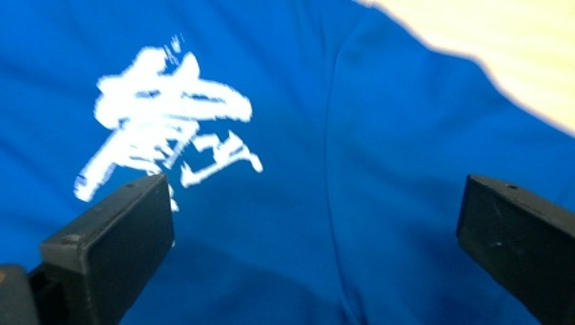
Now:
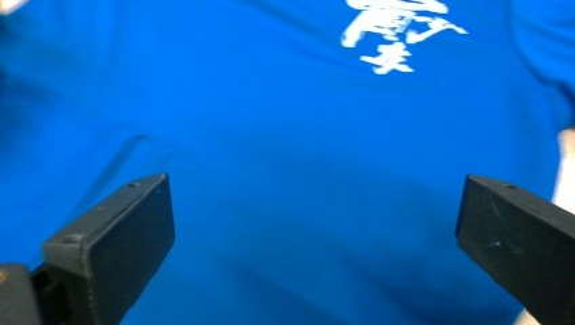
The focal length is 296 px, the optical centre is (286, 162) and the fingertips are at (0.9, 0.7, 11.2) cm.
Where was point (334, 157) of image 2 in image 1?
out of view
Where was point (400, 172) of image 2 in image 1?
out of view
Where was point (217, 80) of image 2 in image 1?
out of view
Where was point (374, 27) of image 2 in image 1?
[130, 159]
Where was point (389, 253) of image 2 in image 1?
out of view
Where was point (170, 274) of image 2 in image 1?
out of view
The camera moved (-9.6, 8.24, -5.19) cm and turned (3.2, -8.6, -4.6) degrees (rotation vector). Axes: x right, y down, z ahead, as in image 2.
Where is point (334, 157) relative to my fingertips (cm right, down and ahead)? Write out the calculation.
Match in image 1: out of view, so can't triangulate
Depth by eye ≈ 13.9 cm
Right of the camera = (x − centre x) × depth ÷ focal length = (334 − 286) × 13.9 ÷ 296 = 2.3 cm
Down from the camera = (y − centre y) × depth ÷ focal length = (157 − 162) × 13.9 ÷ 296 = -0.2 cm
From the fingertips = (right, down, depth) − fingertips = (2.3, -0.2, 13.9) − (0.9, 0.7, 11.2) = (1.4, -0.9, 2.7) cm
Between the fingers? no
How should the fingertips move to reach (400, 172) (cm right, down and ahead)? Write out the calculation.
Match in image 1: out of view, so can't triangulate
Depth by eye ≈ 13.2 cm
Right of the camera = (x − centre x) × depth ÷ focal length = (400 − 286) × 13.2 ÷ 296 = 5.1 cm
Down from the camera = (y − centre y) × depth ÷ focal length = (172 − 162) × 13.2 ÷ 296 = 0.4 cm
From the fingertips = (right, down, depth) − fingertips = (5.1, 0.4, 13.2) − (0.9, 0.7, 11.2) = (4.2, -0.3, 2.0) cm
Between the fingers? no
